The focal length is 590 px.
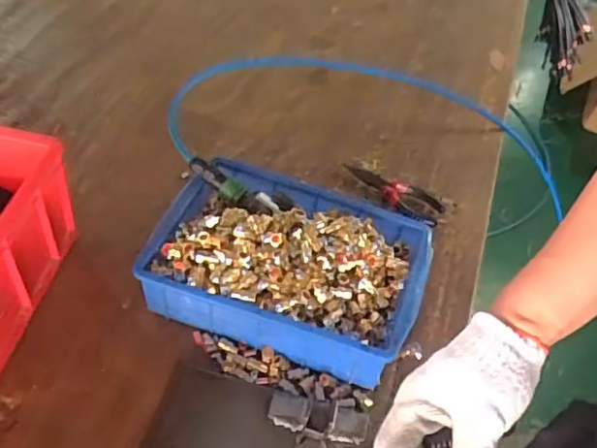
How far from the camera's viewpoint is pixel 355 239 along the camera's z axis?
25.66 inches

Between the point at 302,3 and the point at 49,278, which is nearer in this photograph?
the point at 49,278

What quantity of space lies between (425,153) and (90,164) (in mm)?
507

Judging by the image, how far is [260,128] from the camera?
3.041 ft

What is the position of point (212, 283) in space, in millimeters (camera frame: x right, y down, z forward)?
(-91, 63, 620)

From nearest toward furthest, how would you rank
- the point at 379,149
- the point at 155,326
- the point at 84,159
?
the point at 155,326, the point at 84,159, the point at 379,149

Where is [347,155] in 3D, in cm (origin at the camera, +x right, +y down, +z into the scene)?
(7.5, -10.5, 89.9)

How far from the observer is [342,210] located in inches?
28.45

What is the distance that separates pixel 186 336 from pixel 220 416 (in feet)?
0.366

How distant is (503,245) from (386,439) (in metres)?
1.597

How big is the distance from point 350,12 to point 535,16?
87.2 cm

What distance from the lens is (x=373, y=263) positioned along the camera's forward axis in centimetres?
65.1

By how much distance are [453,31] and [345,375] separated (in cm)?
83.2

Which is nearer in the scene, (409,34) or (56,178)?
(56,178)

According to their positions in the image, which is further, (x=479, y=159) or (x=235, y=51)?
(x=235, y=51)

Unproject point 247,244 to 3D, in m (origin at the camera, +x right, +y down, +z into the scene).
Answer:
(-0.054, 0.022, 0.628)

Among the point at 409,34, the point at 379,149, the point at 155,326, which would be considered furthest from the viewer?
the point at 409,34

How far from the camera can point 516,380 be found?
40.2cm

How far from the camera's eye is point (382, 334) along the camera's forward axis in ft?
2.090

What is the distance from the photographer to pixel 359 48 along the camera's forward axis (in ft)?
3.761

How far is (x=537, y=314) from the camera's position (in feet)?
1.386

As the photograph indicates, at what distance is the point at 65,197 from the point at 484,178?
60.8 centimetres

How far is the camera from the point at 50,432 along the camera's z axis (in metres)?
0.572
